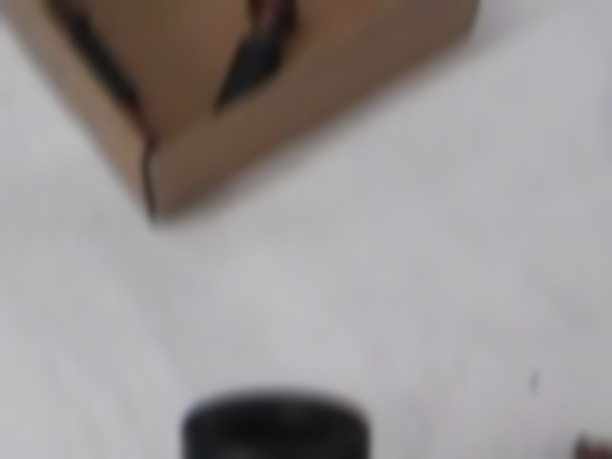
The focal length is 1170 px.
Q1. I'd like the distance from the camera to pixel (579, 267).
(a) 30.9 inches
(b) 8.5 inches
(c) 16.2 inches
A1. (c)

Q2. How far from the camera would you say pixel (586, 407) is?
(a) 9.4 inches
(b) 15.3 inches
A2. (b)

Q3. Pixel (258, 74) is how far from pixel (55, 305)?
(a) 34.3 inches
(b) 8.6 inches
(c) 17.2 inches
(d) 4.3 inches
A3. (d)

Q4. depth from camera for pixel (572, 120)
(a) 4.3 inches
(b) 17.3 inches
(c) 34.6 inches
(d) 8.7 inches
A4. (b)

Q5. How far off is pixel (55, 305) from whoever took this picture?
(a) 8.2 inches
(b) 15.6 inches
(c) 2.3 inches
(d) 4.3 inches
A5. (b)

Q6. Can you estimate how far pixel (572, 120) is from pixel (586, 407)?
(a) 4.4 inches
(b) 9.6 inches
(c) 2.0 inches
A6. (a)

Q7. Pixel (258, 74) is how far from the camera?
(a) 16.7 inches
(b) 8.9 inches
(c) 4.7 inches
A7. (a)

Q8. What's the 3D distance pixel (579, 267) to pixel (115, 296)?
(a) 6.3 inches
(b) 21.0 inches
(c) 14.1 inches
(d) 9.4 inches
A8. (a)

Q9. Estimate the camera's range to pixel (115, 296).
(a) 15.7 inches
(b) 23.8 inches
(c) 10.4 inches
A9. (a)

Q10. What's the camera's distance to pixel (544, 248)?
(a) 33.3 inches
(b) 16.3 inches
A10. (b)

